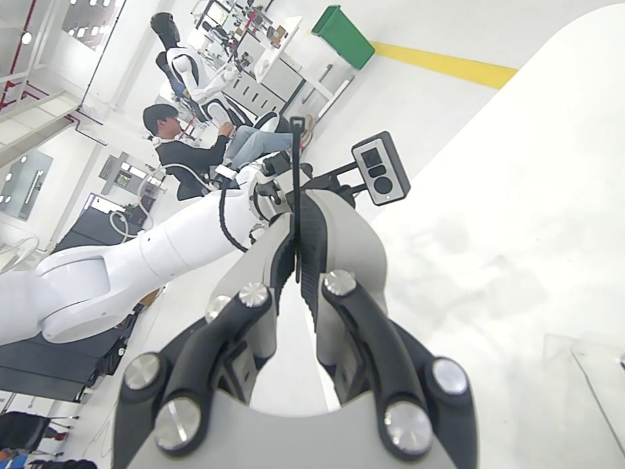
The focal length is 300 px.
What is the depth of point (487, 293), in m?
0.313
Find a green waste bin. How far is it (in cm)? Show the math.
Position in the image: (334, 28)
Opposite edges: (322, 16), (371, 57)
Span in the image = sqrt((371 - 322)**2 + (57 - 16)**2) = 64 px
Physical span ~ 48.7 cm
Distance = focal length * physical span / span in the image = 300 * 48.7 / 64 = 228.3 cm
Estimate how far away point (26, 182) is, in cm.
569.4
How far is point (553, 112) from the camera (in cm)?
35.3
